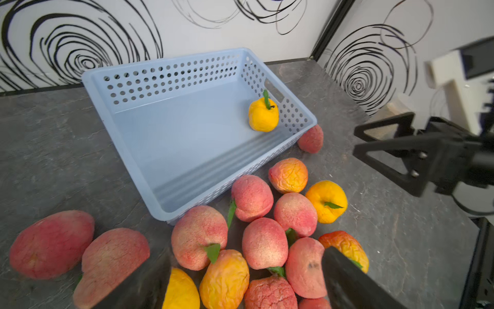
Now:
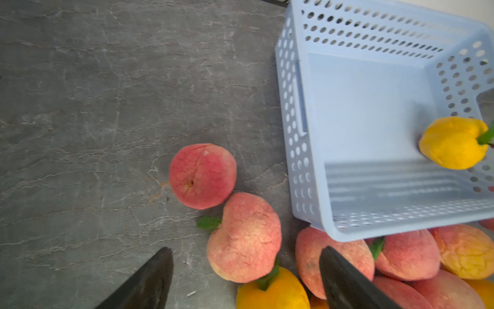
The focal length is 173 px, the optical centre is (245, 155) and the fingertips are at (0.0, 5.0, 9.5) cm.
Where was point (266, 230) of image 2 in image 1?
[120, 247]
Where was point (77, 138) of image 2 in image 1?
out of view
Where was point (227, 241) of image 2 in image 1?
[85, 278]
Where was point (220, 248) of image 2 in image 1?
[80, 288]
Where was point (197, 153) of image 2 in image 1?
[33, 228]
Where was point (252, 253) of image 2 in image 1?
[108, 272]
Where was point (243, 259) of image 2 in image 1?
[102, 281]
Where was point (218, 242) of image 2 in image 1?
[78, 285]
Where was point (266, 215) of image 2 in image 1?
[120, 237]
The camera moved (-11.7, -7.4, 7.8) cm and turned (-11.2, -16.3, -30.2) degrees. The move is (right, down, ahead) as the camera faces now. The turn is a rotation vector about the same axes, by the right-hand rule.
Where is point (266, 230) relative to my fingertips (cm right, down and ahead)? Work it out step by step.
In image 1: (120, 247)
Lens distortion: small
Corrected for the turn = (120, 247) rotated by (11.2, 16.3, 30.2) degrees = (171, 150)
Parallax in x = 171 - 266 = -95 px
Pixels from centre = 171 - 245 = -74 px
Depth = (focal length × move right - pixels from centre × move ahead) / parallax = (173 × (-11.7) - (-74) × 7.8) / (-95) = (-2024.1 - (-577.2)) / (-95) = -1446.9 / (-95) = 15.2 cm
Right of the camera ≈ 1.9 cm
Down from the camera ≈ 6.1 cm
Offset = (right, down, depth) - fingertips = (1.9, 6.1, 15.2) - (0.0, 5.0, 9.5) = (1.9, 1.1, 5.7) cm
Between the fingers? no
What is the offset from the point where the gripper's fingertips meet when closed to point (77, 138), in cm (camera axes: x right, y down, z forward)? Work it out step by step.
In image 1: out of view, so can't triangulate
Depth ≈ 18.7 cm
Right of the camera = (x - centre x) × depth / focal length = (77 - 245) × 18.7 / 173 = -18.2 cm
Down from the camera = (y - centre y) × depth / focal length = (138 - 155) × 18.7 / 173 = -1.8 cm
Offset = (right, down, depth) - fingertips = (-18.2, -1.8, 18.7) - (0.0, 5.0, 9.5) = (-18.2, -6.8, 9.2) cm
Between the fingers? no
